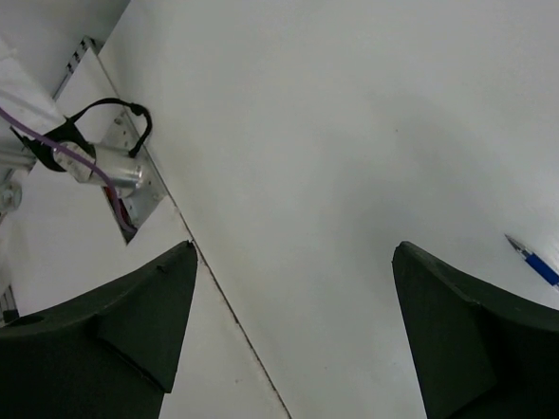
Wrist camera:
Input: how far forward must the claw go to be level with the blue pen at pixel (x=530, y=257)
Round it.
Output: About 9 centimeters, forward only.
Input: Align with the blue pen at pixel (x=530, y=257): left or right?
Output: Pretty sure it's right.
